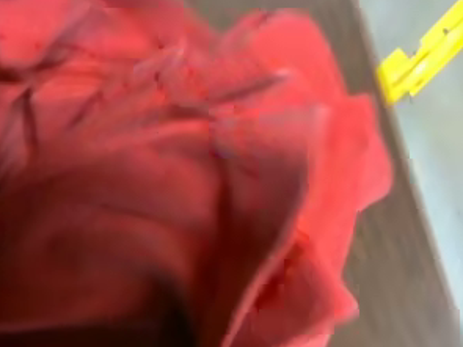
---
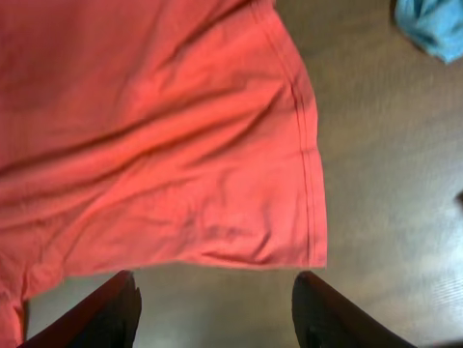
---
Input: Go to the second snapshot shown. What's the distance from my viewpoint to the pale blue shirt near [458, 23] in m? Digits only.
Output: 0.26
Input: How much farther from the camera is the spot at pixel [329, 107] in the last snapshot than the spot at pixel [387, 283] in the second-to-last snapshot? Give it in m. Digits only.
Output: 0.15
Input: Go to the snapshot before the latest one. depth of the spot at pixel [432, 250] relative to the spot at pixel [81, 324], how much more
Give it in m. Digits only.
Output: 0.06
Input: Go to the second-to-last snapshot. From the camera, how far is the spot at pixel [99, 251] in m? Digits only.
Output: 0.11
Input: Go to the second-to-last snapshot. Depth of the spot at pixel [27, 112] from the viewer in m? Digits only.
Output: 0.10
